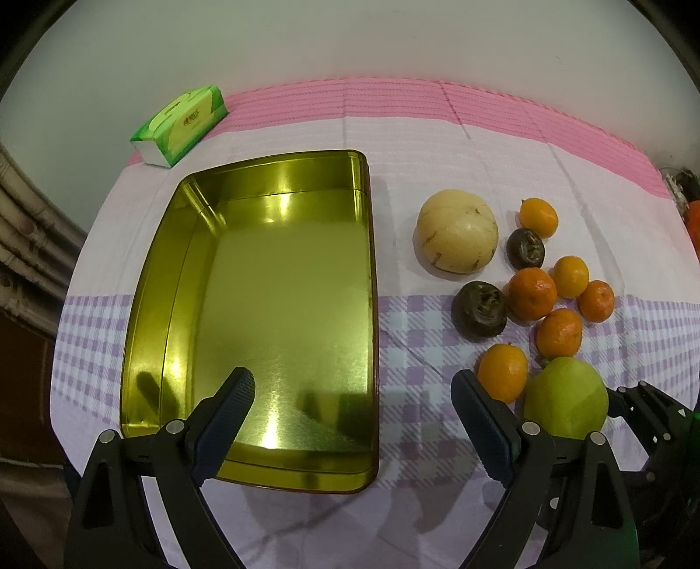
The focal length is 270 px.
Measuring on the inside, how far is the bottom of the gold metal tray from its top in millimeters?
approx. 44 mm
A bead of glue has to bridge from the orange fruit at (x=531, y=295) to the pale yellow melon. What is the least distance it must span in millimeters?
approx. 22 mm
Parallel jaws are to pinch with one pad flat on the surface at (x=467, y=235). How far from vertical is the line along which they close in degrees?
approx. 29°
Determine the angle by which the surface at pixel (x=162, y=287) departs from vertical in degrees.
approx. 2°
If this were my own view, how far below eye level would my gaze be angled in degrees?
approx. 65°
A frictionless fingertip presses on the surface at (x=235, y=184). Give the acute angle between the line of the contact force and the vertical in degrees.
approx. 88°
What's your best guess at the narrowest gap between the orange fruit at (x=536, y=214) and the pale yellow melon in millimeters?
approx. 61 mm
